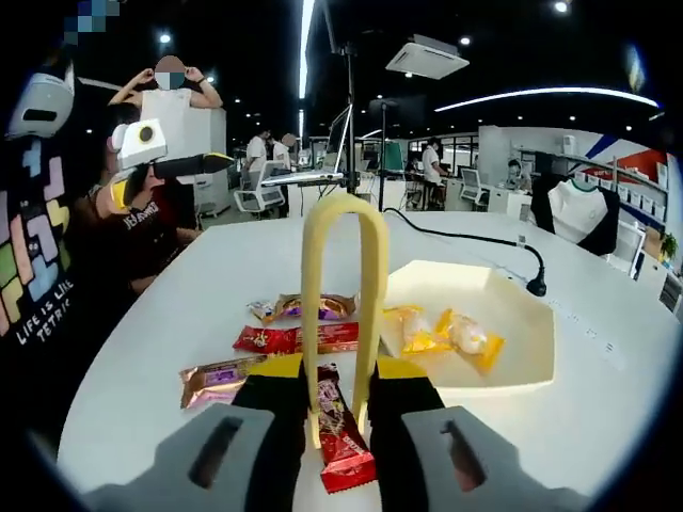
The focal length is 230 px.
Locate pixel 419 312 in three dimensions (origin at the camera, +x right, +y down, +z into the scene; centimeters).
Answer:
(7.4, 5.2, 19.1)

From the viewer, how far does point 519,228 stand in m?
0.606

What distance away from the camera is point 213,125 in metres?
3.563

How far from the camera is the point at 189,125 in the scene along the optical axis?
3045 millimetres

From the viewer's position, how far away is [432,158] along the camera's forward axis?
3.603m

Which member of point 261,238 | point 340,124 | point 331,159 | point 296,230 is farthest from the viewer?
point 331,159

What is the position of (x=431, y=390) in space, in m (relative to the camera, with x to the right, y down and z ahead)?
(0.035, 0.051, 0.067)

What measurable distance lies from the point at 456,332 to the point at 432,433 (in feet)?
0.455

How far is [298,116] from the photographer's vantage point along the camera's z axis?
15.112 ft

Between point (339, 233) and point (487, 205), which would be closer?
point (339, 233)

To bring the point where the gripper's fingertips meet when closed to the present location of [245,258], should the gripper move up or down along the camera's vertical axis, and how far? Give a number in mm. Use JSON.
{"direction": "up", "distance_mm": 49}

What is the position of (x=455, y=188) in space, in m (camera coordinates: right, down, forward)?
(2.103, -1.204, 3.543)

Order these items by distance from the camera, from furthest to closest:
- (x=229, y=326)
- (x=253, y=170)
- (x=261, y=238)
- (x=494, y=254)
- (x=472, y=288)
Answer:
(x=253, y=170) > (x=261, y=238) > (x=494, y=254) > (x=472, y=288) > (x=229, y=326)

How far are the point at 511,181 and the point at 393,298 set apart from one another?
5.684m

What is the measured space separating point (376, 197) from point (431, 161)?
2387 mm

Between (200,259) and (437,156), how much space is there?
424.3 cm

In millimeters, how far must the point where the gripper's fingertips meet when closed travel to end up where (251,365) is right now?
84

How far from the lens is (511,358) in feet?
0.468

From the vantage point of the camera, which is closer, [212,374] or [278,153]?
[212,374]

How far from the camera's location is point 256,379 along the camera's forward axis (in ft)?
0.250

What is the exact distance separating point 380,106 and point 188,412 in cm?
214.1

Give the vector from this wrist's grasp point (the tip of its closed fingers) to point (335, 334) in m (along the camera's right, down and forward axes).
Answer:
(-0.014, 0.015, 0.061)

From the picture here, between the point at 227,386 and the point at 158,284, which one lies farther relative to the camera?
the point at 158,284

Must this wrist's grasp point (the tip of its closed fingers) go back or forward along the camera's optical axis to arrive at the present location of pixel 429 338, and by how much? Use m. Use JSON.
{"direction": "forward", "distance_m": 0.036}

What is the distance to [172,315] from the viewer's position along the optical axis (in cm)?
21.4

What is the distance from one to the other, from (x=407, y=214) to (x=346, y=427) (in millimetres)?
665

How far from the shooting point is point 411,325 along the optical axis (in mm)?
174
